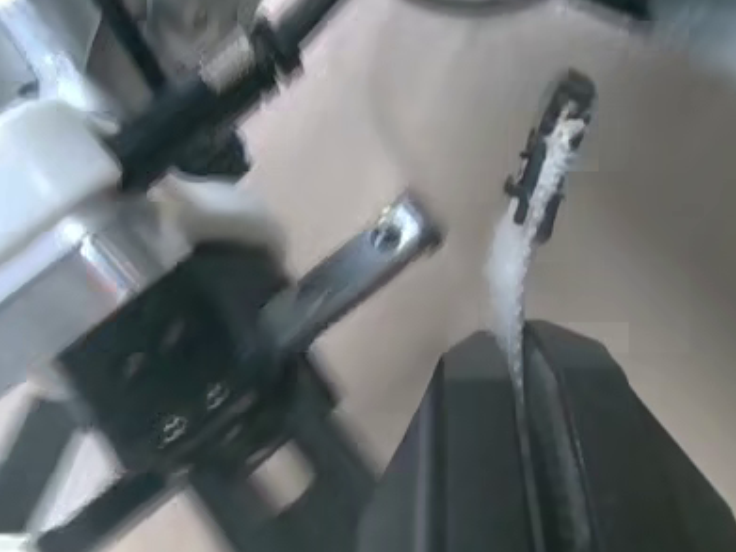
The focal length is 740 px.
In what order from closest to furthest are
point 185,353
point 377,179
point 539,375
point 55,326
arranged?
1. point 539,375
2. point 55,326
3. point 185,353
4. point 377,179

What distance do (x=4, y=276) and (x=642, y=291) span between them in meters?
0.142

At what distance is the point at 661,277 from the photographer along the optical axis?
180mm

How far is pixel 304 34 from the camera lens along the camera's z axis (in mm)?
132

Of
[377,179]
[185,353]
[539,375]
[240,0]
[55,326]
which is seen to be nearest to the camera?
[539,375]

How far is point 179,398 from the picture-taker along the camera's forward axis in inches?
5.80

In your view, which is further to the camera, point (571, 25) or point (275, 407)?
point (571, 25)

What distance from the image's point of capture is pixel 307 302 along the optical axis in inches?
6.17

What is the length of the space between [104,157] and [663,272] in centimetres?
13.3

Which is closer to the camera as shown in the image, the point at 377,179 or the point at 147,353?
the point at 147,353

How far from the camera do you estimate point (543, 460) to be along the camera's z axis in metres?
0.069

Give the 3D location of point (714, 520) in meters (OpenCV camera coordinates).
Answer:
(0.030, 0.021, 0.060)

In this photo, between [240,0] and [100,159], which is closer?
[100,159]

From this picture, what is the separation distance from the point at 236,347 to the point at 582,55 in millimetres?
165

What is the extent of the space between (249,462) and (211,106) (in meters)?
0.075

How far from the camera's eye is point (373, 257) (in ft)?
0.519

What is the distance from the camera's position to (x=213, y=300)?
0.149m

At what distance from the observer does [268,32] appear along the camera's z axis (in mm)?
128

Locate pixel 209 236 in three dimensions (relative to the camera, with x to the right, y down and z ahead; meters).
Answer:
(-0.033, -0.008, 0.162)

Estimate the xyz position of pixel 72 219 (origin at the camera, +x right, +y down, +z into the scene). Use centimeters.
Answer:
(-3.9, -0.7, 10.4)

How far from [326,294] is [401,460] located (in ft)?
0.296

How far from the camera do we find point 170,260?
0.411 feet

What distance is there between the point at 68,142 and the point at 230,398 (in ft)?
0.202
